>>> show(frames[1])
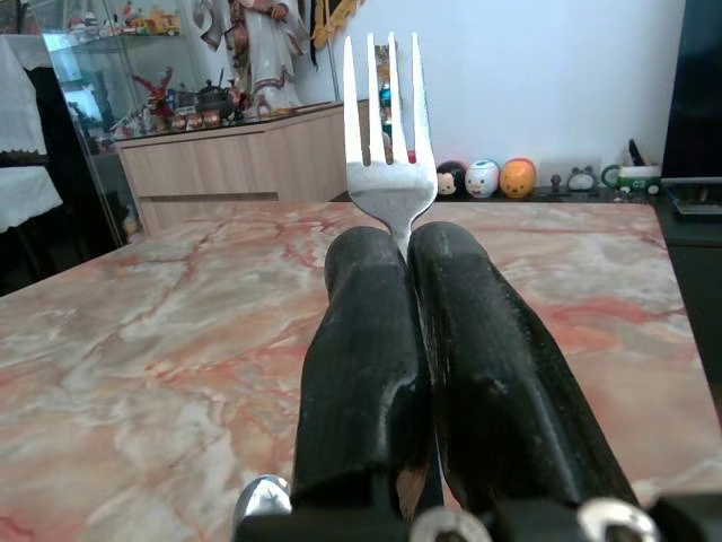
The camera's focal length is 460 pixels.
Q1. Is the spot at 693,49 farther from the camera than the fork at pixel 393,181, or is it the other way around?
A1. The spot at 693,49

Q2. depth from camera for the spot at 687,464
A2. 25.9 centimetres

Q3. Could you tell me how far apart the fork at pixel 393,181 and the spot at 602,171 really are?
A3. 132.4 centimetres

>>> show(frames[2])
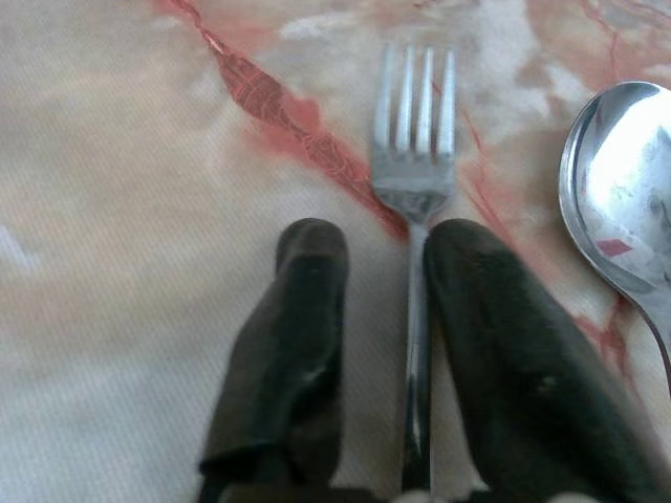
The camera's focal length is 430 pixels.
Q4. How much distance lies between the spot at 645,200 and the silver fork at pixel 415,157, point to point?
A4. 6.2 centimetres

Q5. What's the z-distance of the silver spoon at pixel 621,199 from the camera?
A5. 11.3 centimetres

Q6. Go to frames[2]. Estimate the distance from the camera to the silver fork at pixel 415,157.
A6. 12.0 centimetres

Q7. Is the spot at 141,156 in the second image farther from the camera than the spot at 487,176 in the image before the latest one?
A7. Nope

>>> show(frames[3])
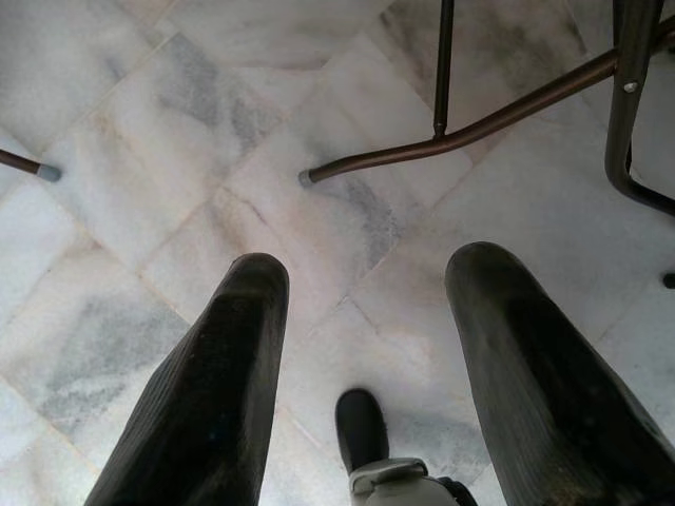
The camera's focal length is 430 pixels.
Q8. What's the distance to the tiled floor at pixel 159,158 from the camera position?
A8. 70.7 centimetres

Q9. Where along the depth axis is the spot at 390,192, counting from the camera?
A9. 69.4 centimetres

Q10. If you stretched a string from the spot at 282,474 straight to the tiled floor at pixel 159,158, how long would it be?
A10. 53.0 centimetres

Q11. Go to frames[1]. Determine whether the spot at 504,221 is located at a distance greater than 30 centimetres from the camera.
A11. Yep

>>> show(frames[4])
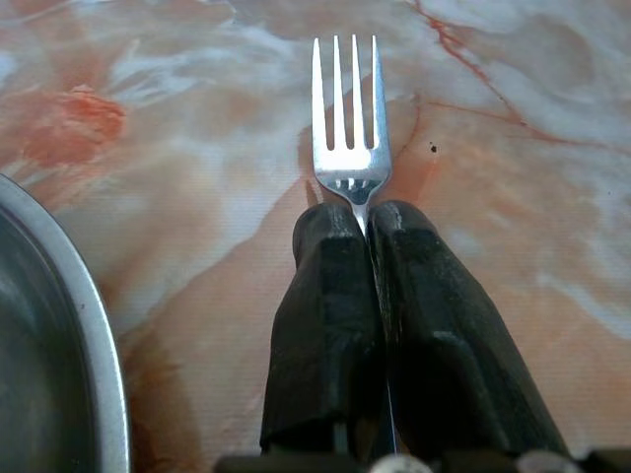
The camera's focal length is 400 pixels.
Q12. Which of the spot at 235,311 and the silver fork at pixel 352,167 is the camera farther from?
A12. The silver fork at pixel 352,167

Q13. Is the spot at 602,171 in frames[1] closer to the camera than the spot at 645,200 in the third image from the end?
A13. Nope

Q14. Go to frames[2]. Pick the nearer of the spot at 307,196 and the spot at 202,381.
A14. The spot at 202,381

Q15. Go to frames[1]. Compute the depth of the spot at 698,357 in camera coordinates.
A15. 34.4 centimetres

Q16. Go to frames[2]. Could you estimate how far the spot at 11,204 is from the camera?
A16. 10.9 centimetres

